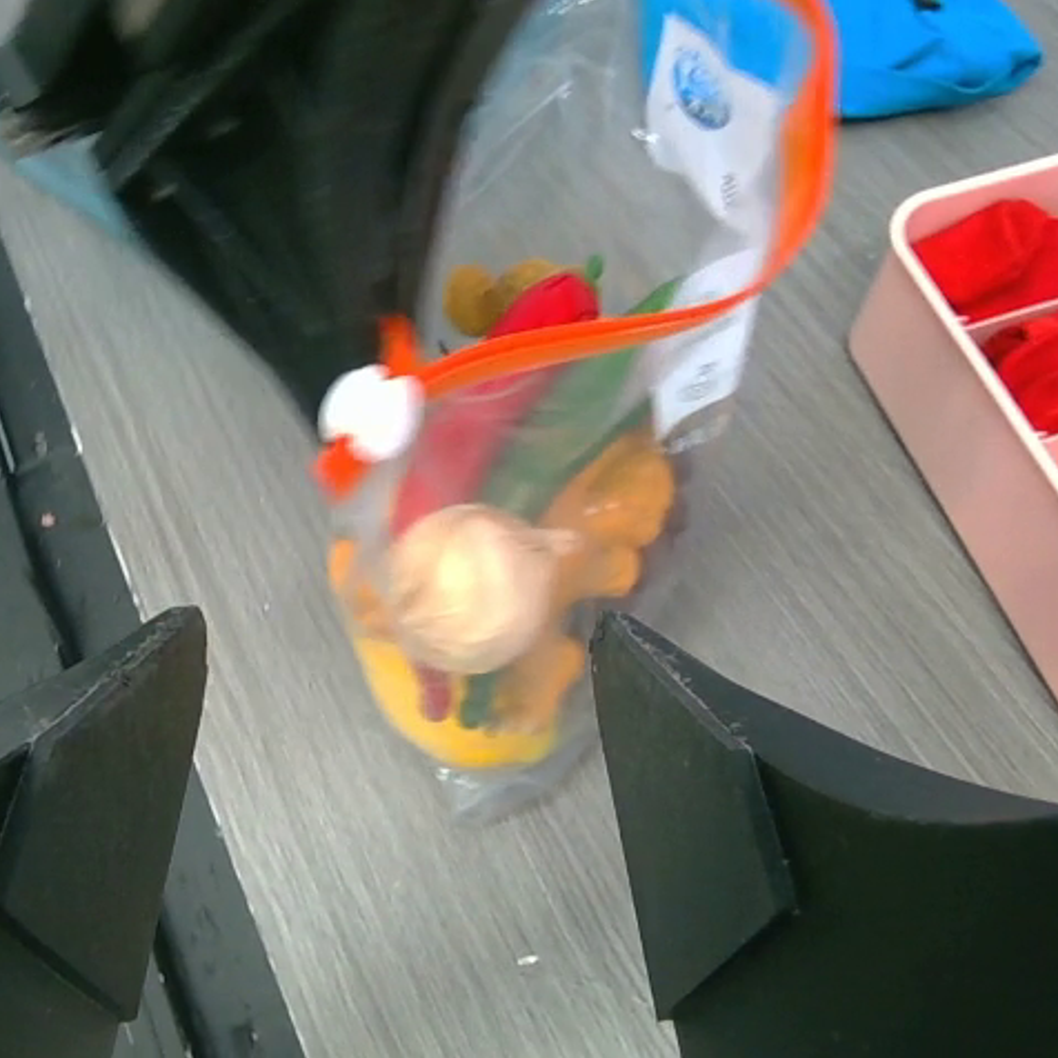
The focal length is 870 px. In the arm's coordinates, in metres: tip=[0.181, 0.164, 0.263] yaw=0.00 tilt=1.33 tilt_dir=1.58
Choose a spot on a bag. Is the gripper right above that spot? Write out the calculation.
Bag: at (574, 423)
Spot straight below the gripper: (435, 826)
Gap right in the image: about 0.041 m
Gap up in the image: about 0.070 m
Image right, in the arm's axes = (cos(yaw), sin(yaw)) = (cos(0.00), sin(0.00)) = (1.000, 0.000)
Image up, in the arm's axes = (-sin(yaw), cos(yaw)) = (0.000, 1.000)
Move = gap right * image right + gap up * image up = 0.041 * (1.000, 0.000) + 0.070 * (0.000, 1.000) = (0.041, 0.070) m
Goal = tip + move = (0.181, 0.164) + (0.041, 0.070) = (0.222, 0.234) m
Distance to move = sqrt(0.041^2 + 0.070^2) = 0.081 m
Lined up (within 0.02 m)? 0.081 >= 0.02, so no
